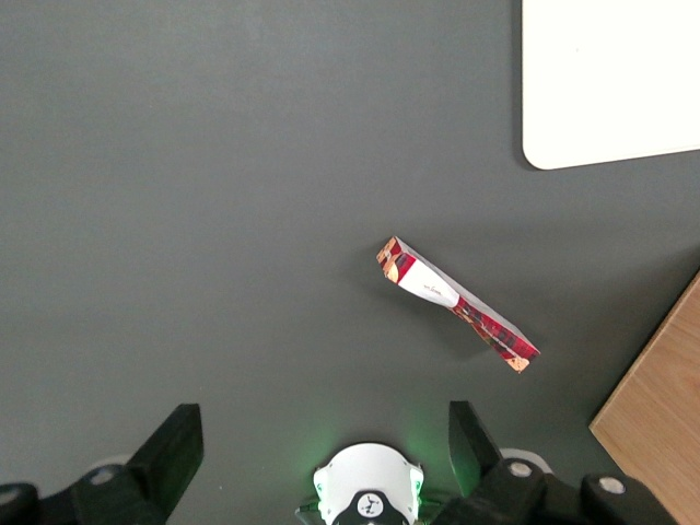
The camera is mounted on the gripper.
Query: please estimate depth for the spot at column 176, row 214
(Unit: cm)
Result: 58.2 centimetres
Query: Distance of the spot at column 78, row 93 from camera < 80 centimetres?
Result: Yep
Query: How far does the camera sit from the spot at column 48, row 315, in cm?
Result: 63.8 centimetres
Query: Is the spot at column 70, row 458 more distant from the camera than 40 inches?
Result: Nope
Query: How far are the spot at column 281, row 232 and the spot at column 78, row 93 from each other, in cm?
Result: 30.3 centimetres
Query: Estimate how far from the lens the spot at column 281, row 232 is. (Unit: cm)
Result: 59.1 centimetres
